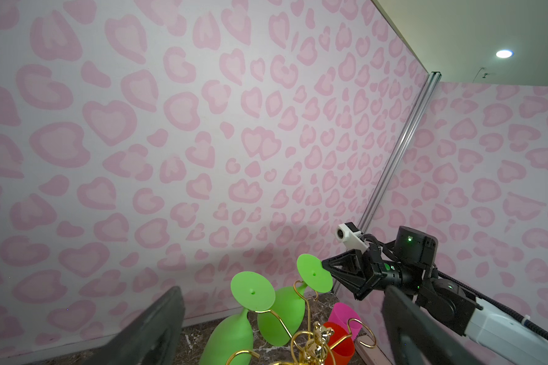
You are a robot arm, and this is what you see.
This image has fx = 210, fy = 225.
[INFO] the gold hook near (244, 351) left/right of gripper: left
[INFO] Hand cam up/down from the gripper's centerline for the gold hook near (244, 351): down
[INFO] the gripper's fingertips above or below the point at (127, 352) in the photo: above
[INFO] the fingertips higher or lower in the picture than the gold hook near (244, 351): higher
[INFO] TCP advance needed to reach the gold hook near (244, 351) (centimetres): 12
